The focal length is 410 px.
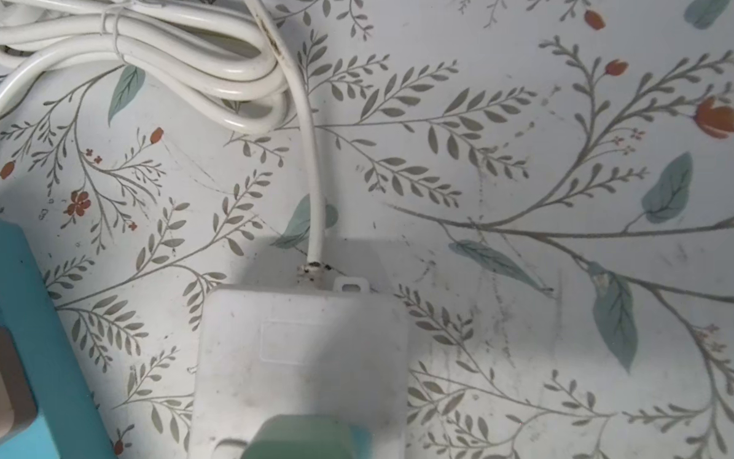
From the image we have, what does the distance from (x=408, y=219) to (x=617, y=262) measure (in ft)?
0.276

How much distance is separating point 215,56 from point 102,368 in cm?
14.2

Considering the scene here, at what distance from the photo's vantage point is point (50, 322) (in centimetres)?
16.8

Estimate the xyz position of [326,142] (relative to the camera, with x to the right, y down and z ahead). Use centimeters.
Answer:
(-2.1, -3.8, 19.6)

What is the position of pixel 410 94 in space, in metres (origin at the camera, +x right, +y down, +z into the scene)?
(0.018, -0.058, 0.202)

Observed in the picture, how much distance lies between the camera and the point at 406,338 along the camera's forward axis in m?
0.149

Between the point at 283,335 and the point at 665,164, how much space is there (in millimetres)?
170

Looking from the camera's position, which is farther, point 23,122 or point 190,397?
point 23,122

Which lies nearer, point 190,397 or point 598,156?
point 190,397

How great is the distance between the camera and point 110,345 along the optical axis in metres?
0.173

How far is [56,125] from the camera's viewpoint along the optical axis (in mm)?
198

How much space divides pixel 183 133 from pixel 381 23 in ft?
0.357

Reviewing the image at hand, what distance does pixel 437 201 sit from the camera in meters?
0.191

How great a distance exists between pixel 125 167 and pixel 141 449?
0.126 metres

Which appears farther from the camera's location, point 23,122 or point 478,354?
point 23,122

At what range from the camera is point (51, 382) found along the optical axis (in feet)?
0.492

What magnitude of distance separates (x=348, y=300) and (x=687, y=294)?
134 millimetres

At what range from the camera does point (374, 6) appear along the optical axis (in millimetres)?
213

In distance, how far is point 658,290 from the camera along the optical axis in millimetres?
183

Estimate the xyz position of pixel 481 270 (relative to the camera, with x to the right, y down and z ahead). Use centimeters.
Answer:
(4.7, 1.7, 18.4)

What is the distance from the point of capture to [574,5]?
0.212 m
